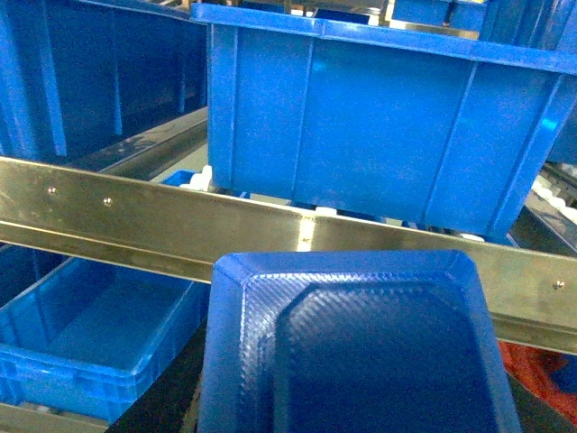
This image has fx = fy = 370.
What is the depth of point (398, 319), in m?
0.065
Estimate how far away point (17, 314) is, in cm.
70.6
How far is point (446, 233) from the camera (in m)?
0.376
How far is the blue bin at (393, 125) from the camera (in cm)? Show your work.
True span ≈ 30.9 cm
Edge pixels: (209, 98), (550, 148)
Apparent span = √((550 − 209)² + (148 − 98)²) = 345 px
Distance from the camera = focal length × true span ÷ apparent span = 370 × 30.9 ÷ 345 = 33.1 cm
